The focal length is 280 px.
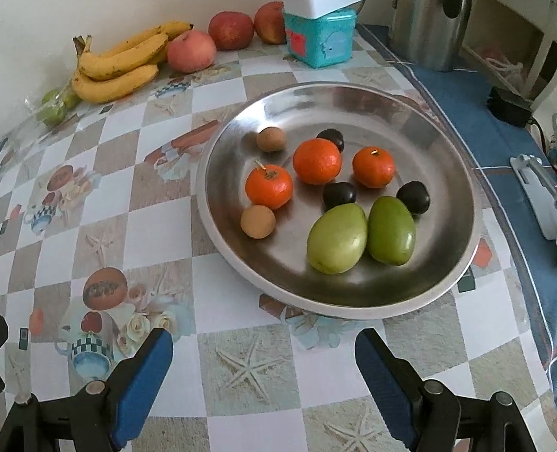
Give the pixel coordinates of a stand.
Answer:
[533,194]

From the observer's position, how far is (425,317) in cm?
17.6

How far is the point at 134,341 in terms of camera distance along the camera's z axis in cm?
18.0

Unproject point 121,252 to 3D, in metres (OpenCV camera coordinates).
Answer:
(-0.143, 0.021, 0.220)

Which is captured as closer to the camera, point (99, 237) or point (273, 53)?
point (99, 237)

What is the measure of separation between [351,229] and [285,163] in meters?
0.105

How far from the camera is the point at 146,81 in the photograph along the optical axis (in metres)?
0.343

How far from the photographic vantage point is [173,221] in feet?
0.757

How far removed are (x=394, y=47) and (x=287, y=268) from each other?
1.404 feet

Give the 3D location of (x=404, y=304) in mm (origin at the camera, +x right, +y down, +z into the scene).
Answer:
(79, 46, 151)

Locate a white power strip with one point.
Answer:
[324, 10]

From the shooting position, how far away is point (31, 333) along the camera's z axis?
183mm

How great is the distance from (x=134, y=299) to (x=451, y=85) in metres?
0.499

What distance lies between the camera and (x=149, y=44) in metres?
0.316

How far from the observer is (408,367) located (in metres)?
0.076

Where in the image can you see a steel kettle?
(433,6)

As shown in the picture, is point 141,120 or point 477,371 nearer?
point 477,371

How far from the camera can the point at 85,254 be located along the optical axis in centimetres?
22.2

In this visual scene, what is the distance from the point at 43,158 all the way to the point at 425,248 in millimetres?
525

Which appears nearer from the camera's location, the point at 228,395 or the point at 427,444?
the point at 427,444

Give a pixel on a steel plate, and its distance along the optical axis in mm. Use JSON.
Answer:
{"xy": [433, 122], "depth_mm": 229}
